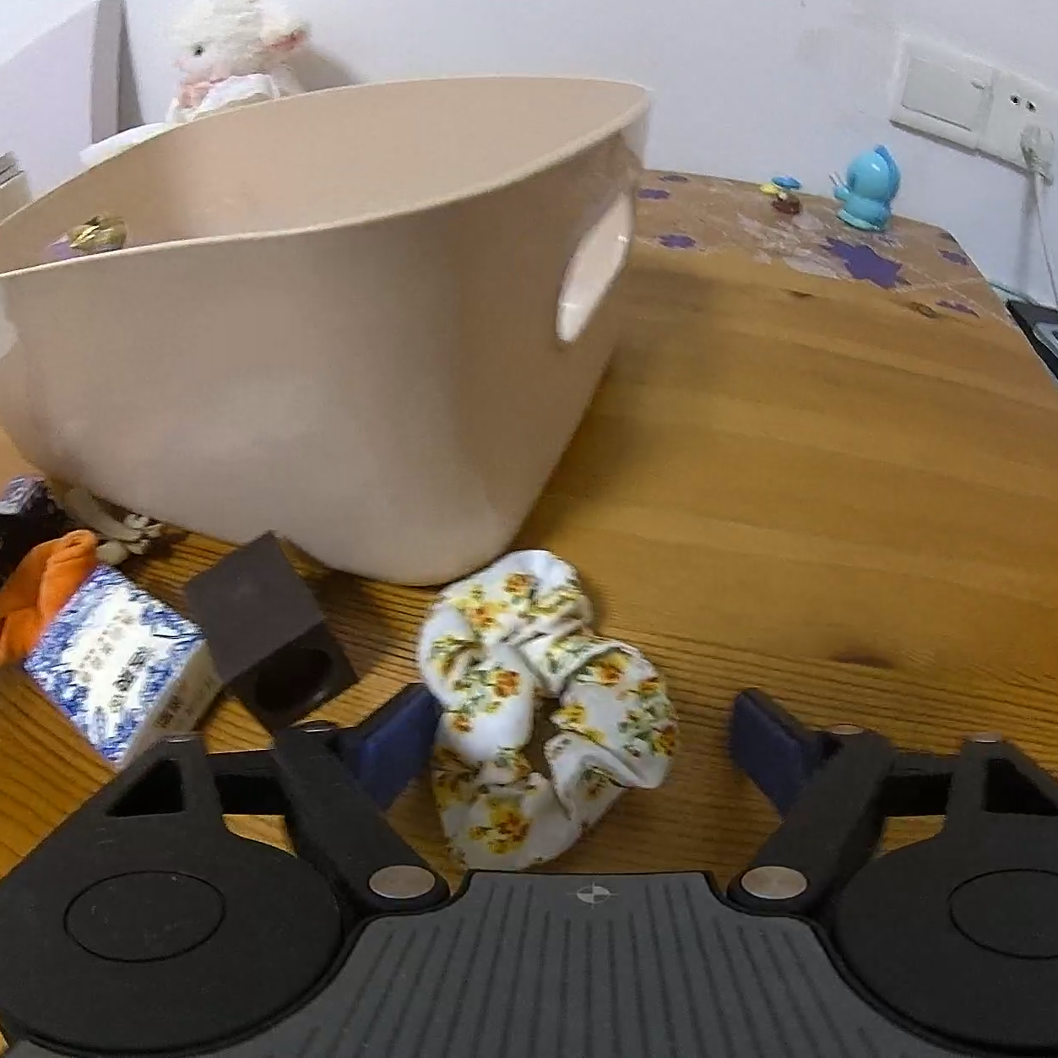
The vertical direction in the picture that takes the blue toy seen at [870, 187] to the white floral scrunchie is down.
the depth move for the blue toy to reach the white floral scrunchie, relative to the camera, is closer
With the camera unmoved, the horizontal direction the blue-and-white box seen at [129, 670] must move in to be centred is right.
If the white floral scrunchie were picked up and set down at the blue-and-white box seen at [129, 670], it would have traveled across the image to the left.
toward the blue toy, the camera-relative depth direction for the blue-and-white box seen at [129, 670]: farther
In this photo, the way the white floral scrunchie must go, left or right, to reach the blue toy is right.
